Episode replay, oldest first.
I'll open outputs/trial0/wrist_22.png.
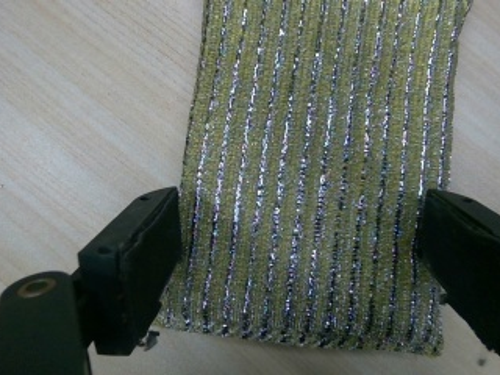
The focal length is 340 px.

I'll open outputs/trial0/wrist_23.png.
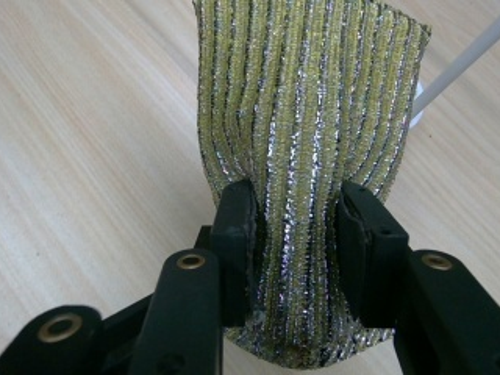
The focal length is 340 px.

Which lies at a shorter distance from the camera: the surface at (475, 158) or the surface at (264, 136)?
The nearer to the camera, of the surface at (475, 158) and the surface at (264, 136), is the surface at (264, 136).
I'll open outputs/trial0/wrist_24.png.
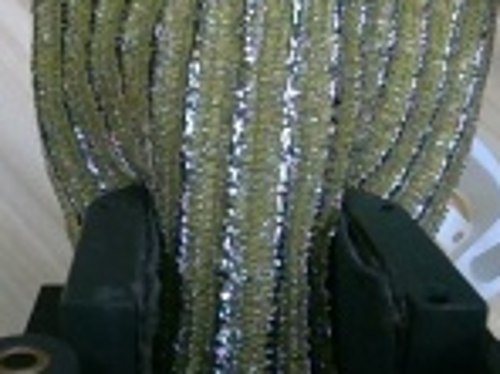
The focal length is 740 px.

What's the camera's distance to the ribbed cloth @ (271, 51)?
The ribbed cloth @ (271, 51) appears at a camera distance of 92 mm.
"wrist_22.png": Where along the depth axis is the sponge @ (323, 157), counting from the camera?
The camera sees the sponge @ (323, 157) at a depth of 107 mm.
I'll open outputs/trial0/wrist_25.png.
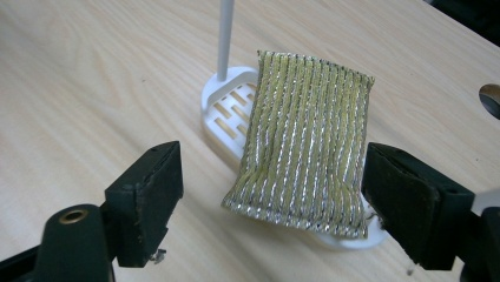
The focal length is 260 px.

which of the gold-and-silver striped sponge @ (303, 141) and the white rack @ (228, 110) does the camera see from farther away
Between the gold-and-silver striped sponge @ (303, 141) and the white rack @ (228, 110), the greater distance from the camera belongs to the white rack.
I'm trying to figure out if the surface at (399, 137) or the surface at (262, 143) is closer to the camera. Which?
In this photo, of the surface at (399, 137) and the surface at (262, 143), the one closer to the camera is the surface at (262, 143).
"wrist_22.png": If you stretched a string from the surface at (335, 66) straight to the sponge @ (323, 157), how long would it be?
distance from the surface at (335, 66) to the sponge @ (323, 157) is roughly 35 mm
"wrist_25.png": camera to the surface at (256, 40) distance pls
The z-distance from the camera to the surface at (256, 40) is 258 mm.
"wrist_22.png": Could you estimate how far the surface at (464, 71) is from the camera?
The surface at (464, 71) appears at a camera distance of 120 mm.
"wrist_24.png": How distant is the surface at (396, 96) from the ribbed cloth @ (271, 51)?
The 3D distance between the ribbed cloth @ (271, 51) and the surface at (396, 96) comes to 20 mm.
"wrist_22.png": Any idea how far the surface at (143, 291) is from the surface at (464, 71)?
The 3D distance between the surface at (143, 291) and the surface at (464, 71) comes to 129 mm.
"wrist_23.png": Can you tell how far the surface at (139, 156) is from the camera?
From where the picture was taken, the surface at (139, 156) is about 198 mm away.
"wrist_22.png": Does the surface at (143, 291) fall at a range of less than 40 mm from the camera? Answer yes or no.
no
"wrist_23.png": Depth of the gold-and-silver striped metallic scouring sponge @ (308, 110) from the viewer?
The gold-and-silver striped metallic scouring sponge @ (308, 110) appears at a camera distance of 88 mm.
